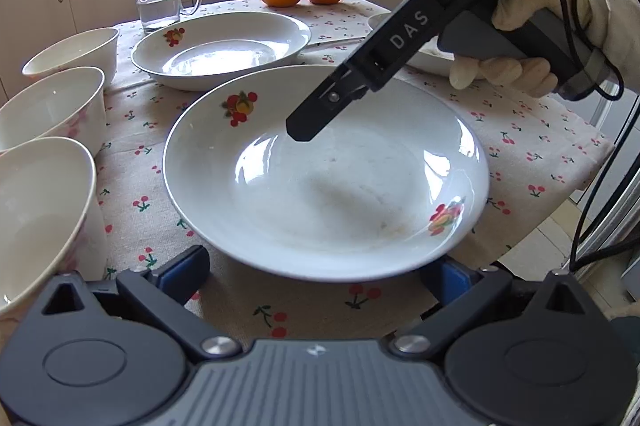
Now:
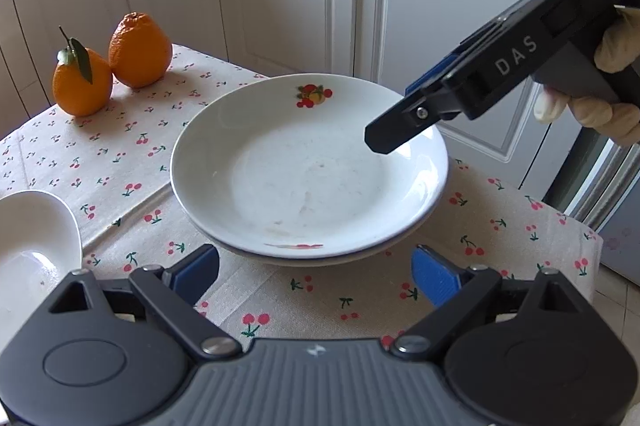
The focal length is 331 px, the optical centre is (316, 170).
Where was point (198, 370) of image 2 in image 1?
on the gripper
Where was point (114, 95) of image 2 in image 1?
[300, 3]
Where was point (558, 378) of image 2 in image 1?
on the gripper
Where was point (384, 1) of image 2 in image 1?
hidden
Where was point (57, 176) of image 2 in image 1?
hidden
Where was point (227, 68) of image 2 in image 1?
[384, 10]
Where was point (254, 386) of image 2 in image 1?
on the gripper
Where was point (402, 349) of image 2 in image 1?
on the gripper
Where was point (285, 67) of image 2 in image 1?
hidden
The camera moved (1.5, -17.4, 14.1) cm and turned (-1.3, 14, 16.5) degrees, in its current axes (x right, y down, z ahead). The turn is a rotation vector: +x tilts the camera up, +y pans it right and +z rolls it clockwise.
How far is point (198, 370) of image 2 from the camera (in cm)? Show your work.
In image 1: it moves with the camera, so can't triangulate
Estimated depth ≈ 5.1 cm
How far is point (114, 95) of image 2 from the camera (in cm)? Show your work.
In image 1: (300, 3)
Lens distortion: too large to triangulate
Estimated depth ≈ 35.2 cm
